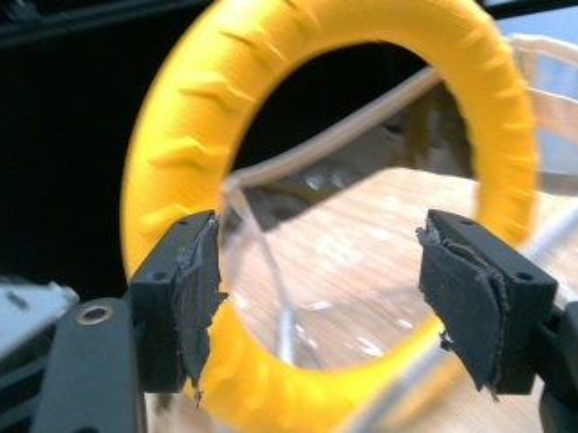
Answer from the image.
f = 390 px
camera to the point at column 94, row 276 distance pls
[A] 654 mm
[B] 1138 mm
[B] 1138 mm
The point at column 340, row 354 is how far from the camera?
[A] 638 mm
[B] 331 mm
[B] 331 mm
The point at column 353, row 352 is how far from the point at column 311, row 130?
[A] 1124 mm
[B] 512 mm
[A] 1124 mm
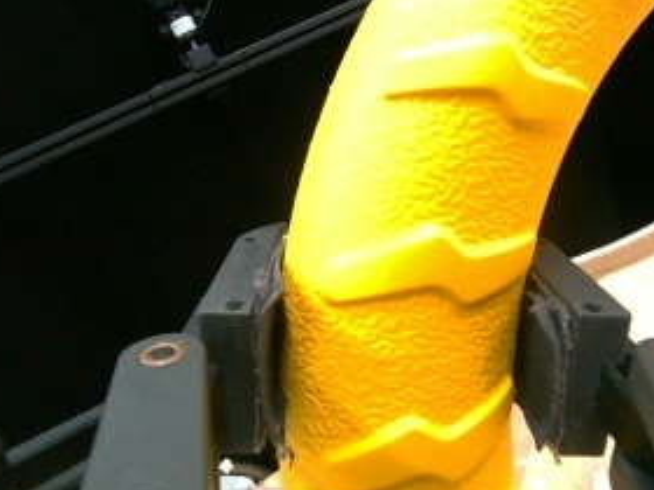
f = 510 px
camera to the point at column 269, row 159 distance pls
[A] 640 mm
[B] 1056 mm
[C] 1742 mm
[B] 1056 mm
The point at column 40, row 320 is how far from the camera?
[A] 520 mm
[B] 263 mm
[C] 1028 mm
[C] 1028 mm
The point at column 167, row 141 is how far from the point at column 575, row 211?
[A] 669 mm
[B] 468 mm
[C] 956 mm
[C] 956 mm
